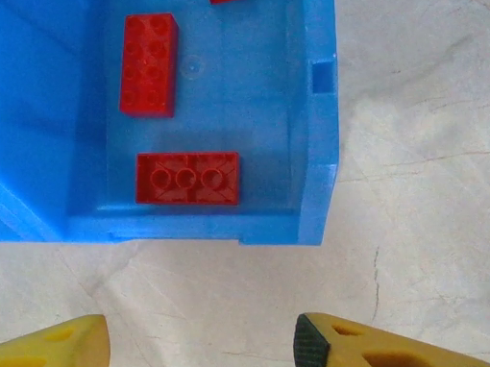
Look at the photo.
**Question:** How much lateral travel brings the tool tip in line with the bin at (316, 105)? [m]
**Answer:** Right: 0.041 m

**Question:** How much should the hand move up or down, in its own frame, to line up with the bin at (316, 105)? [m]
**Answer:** Up: 0.041 m

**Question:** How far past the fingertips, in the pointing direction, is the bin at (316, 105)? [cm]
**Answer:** About 6.7 cm

